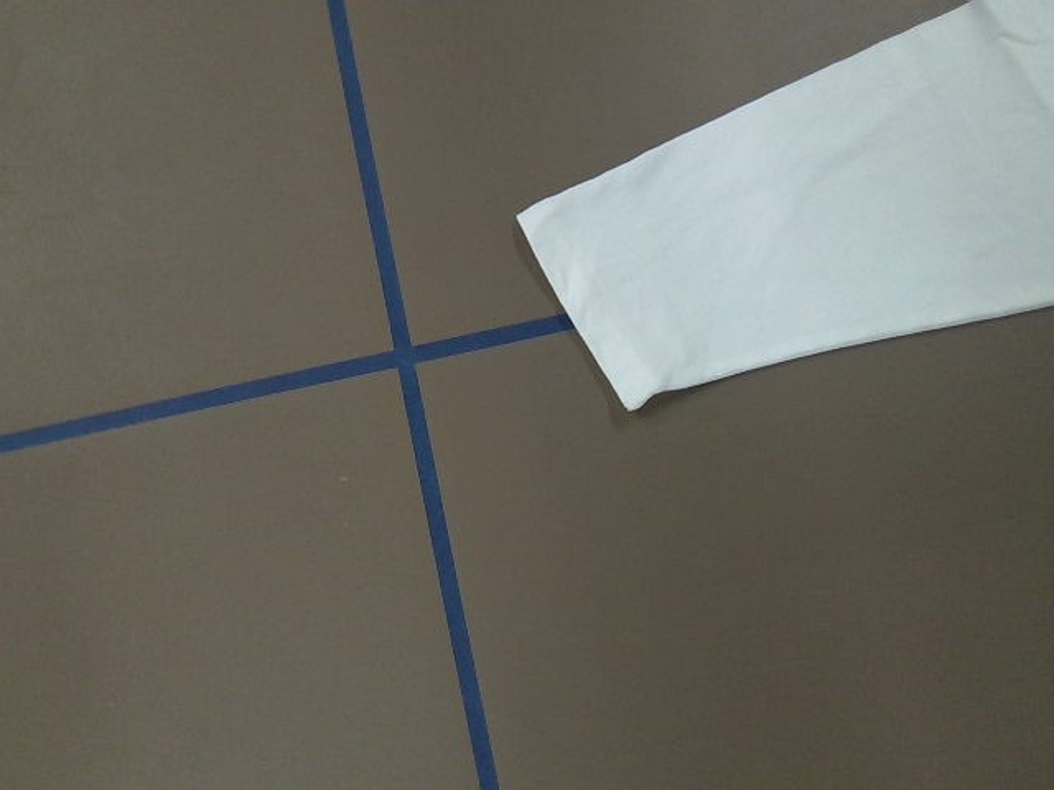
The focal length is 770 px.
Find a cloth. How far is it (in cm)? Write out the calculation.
Position in the image: (865, 204)
Opposite edges: (777, 91), (887, 336)
Size in the image = √((887 - 777)² + (336 - 91)²) = 269 px
Actual size ≈ 15.4 cm
Depth = focal length × actual size / size in the image = 770 × 15.4 / 269 = 44.1 cm
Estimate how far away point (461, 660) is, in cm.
41.6
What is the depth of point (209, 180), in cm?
44.5
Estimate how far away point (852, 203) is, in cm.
43.5
